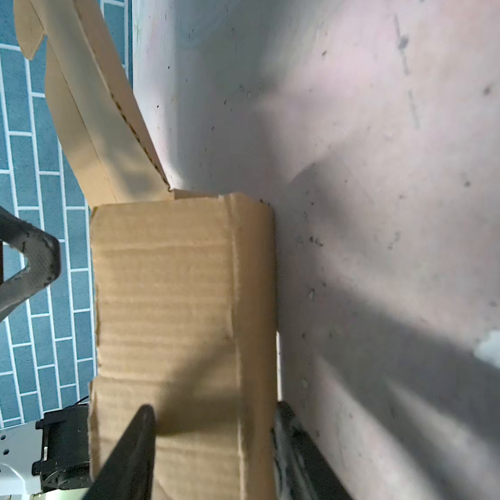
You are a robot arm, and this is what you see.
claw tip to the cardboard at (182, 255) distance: 5cm
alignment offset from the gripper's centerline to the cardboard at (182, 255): left: 1cm; up: 4cm
